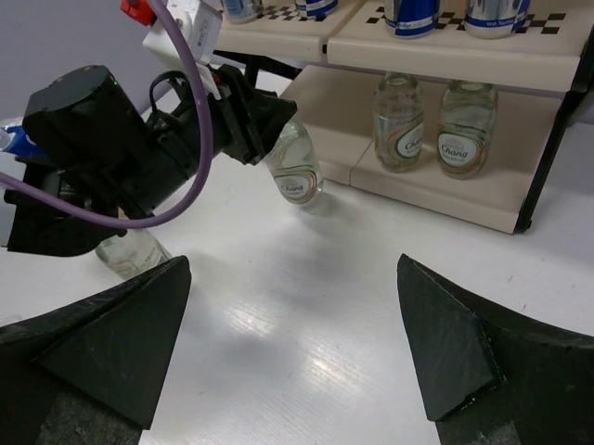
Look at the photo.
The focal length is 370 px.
please estimate depth for pixel (477, 50)
Give it in metres.

around 0.317 metres

Quick check: how far is pixel (412, 123) from pixel (561, 273), in metres?

around 0.245 metres

what is distance of pixel (333, 177) to the camera
Give it in metres.

around 0.569 metres

Give me the depth of pixel (515, 407). Give it in metres.

around 0.064 metres

How much distance separates the camera from pixel (561, 273), in metres?

around 0.412 metres

ok so pixel (412, 123) and pixel (318, 200), which one is further away from the camera in this shot

pixel (318, 200)

1 metre — is pixel (31, 301) closer than that to the camera? True or false?

true

Q: distance between pixel (333, 177) and pixel (477, 50), in metres?

around 0.285 metres

